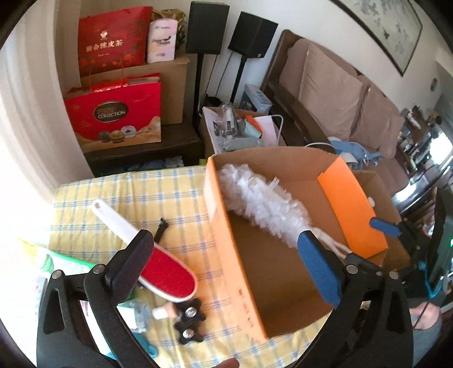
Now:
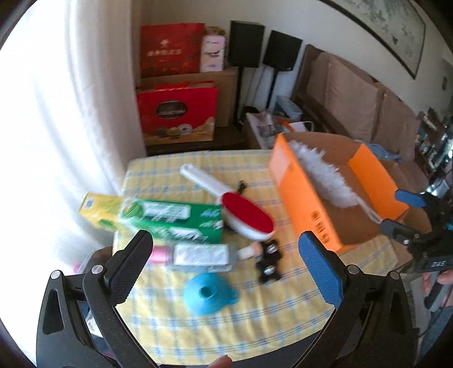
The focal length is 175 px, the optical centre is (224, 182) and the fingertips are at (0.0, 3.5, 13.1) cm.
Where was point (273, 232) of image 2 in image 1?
[194, 292]
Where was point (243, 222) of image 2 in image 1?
[152, 283]
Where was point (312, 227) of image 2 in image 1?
[240, 303]
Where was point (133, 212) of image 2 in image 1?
[47, 265]
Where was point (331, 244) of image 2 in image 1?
[255, 331]
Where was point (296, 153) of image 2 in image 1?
[230, 187]
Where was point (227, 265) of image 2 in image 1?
[136, 329]
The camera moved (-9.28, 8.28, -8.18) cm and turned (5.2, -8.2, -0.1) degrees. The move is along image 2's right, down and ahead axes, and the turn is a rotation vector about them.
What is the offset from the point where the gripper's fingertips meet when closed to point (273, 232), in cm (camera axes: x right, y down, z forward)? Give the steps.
In image 1: (194, 292)
Lens distortion: too large to triangulate
Depth ≈ 26.0 cm
Right of the camera ≈ 7.7 cm
Down from the camera ≈ 7.8 cm
Offset = (right, down, depth) − fingertips = (7.7, 7.8, 26.0) − (0.0, 3.5, 13.1) = (7.7, 4.3, 12.9) cm
Would closing now pinch that exact spot? no
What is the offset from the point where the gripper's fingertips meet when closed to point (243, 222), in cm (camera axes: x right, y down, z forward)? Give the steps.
In image 1: (152, 283)
Lens distortion: too large to triangulate
Depth ≈ 26.0 cm
Right of the camera = (x − centre x) × depth ÷ focal length = (243 − 224) × 26.0 ÷ 175 = 2.8 cm
Down from the camera = (y − centre y) × depth ÷ focal length = (222 − 182) × 26.0 ÷ 175 = 5.9 cm
Offset = (right, down, depth) − fingertips = (2.8, 5.9, 26.0) − (0.0, 3.5, 13.1) = (2.8, 2.4, 12.9) cm
Would closing now pinch that exact spot? no
